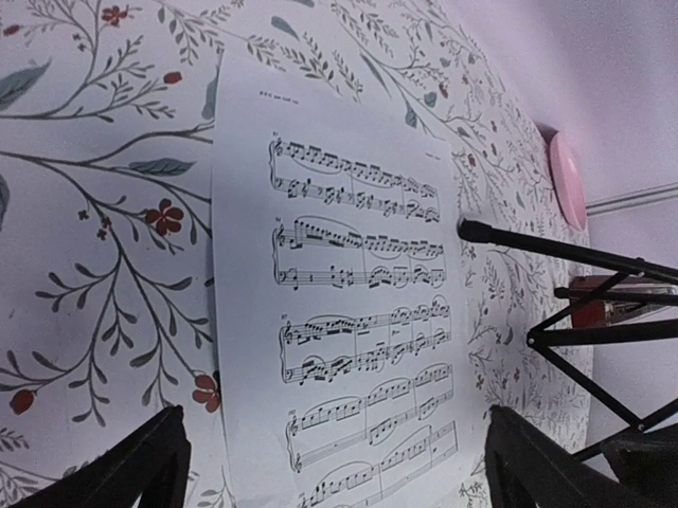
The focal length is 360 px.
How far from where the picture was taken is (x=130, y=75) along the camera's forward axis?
0.433ft

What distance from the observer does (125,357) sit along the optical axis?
0.119 meters

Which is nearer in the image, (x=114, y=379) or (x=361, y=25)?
(x=114, y=379)

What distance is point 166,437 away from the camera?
80 millimetres

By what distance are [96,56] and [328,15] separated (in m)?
0.170

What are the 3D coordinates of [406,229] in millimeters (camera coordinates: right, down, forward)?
(48, -14, 243)

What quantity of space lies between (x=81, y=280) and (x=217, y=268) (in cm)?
5.9

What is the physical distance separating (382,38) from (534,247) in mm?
212

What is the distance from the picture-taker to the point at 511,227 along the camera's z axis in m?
0.377

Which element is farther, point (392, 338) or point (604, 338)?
point (604, 338)

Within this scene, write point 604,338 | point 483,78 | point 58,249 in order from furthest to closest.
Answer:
point 483,78 > point 604,338 > point 58,249

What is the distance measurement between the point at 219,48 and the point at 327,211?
0.355 ft

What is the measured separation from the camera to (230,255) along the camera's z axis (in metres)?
0.155

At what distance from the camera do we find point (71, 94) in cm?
11.3

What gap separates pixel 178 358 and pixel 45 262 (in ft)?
0.214

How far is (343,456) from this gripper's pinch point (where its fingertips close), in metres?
0.106

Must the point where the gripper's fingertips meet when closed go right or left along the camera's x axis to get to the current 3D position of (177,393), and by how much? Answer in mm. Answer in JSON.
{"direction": "left", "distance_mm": 65}

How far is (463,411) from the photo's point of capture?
0.862 ft

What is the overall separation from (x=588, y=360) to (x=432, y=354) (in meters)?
0.652

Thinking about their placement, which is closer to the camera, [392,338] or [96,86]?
[96,86]

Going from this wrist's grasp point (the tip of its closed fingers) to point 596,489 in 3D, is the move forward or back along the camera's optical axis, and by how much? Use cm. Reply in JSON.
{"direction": "back", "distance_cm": 4.6}

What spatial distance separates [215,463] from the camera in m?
0.133

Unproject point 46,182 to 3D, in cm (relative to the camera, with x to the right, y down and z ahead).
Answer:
(-11.0, -2.5, 10.6)

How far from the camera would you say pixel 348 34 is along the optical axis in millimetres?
238

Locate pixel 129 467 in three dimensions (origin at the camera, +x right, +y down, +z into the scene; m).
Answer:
(-0.046, 0.049, 0.061)

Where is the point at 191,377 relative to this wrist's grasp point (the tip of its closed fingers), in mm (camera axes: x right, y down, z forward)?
(-60, 1, 41)

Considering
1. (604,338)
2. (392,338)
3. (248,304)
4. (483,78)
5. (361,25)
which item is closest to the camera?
(248,304)
